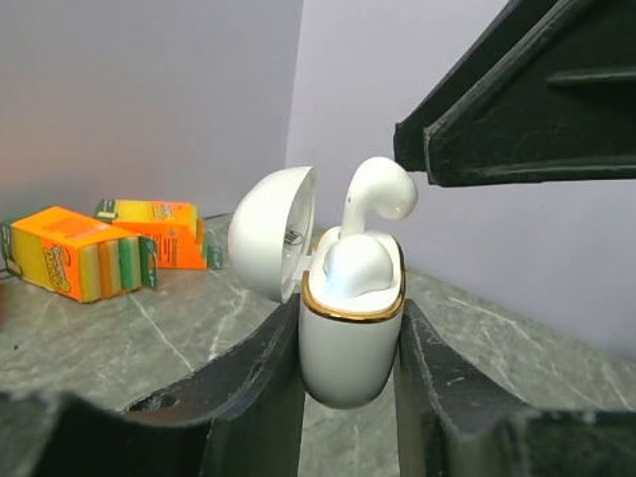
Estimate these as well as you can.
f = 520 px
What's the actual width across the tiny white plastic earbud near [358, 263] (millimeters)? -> roughly 15 mm
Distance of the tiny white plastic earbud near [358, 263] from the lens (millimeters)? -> Depth: 109 mm.
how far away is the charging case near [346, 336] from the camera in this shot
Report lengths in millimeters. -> The depth is 104 mm.
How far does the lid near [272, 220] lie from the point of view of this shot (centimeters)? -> Its depth is about 11.6 cm.
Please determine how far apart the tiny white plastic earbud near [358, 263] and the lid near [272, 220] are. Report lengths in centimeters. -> About 2.2 cm, straight-line.
